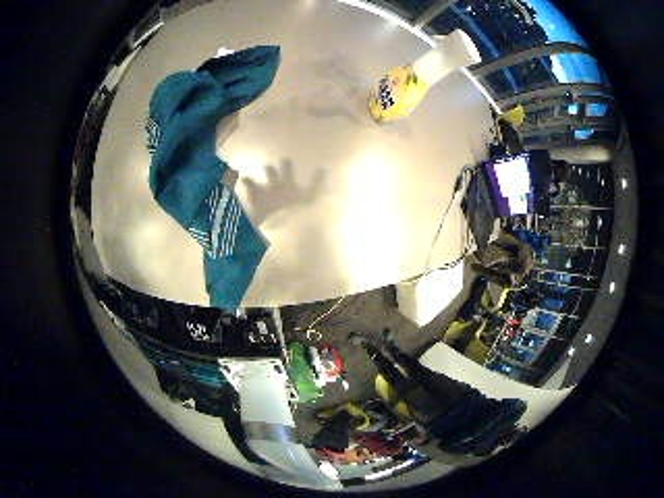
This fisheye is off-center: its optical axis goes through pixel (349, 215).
[INFO] measured depth of pixel <457, 185> (m): 0.481
[INFO] est. distance the white table at <353, 208> to the yellow spray bottle at <395, 94> (m): 0.237
[INFO] the white table at <353, 208> camera range (m): 0.313
[INFO] camera range gap pixel <426, 164> over the yellow spray bottle at <395, 94> (m): 0.157
[INFO] camera range to pixel <291, 140> (m): 0.259
